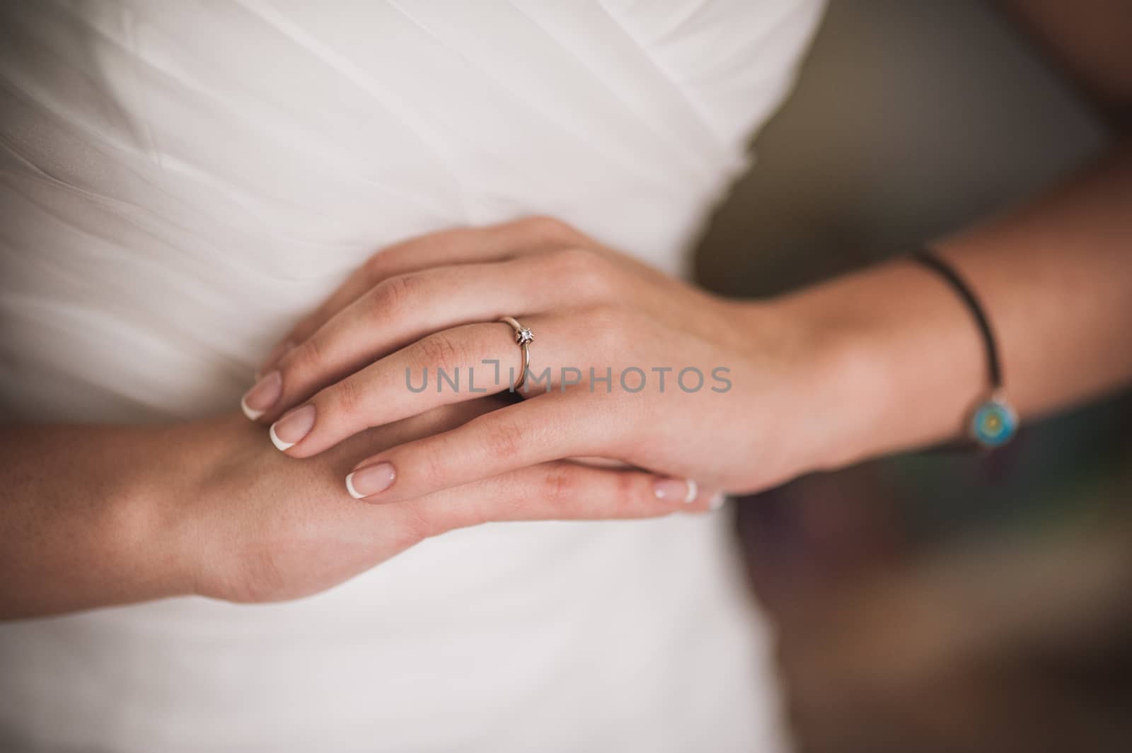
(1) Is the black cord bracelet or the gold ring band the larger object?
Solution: the black cord bracelet
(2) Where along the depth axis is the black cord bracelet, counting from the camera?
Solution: roughly 0.242 m
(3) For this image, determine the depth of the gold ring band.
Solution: roughly 0.182 m
